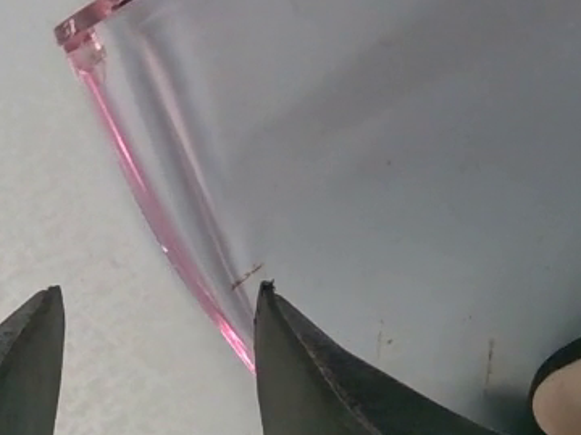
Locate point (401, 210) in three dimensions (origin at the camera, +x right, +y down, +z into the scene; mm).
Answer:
(26, -2, 182)

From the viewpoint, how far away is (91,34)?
16.8 cm

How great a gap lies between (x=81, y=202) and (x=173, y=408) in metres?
0.062

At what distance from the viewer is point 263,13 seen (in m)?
0.171

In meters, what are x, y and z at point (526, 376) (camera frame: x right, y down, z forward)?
(0.060, 0.041, 0.193)

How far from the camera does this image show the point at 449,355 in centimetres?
19.0

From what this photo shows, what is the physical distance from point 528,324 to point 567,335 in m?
0.010

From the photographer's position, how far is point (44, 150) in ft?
0.567

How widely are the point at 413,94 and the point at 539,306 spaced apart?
63 millimetres

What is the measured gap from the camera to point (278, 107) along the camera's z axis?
0.575 ft

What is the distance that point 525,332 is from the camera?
0.625 ft

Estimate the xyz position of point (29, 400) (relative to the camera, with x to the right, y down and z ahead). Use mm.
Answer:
(-40, 28, 102)

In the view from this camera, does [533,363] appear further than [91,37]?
Yes

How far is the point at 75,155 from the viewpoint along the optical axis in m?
0.174

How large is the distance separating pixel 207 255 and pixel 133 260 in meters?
0.020

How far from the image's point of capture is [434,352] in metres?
0.190

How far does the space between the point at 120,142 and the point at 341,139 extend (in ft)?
0.182

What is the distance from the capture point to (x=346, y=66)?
0.573 ft
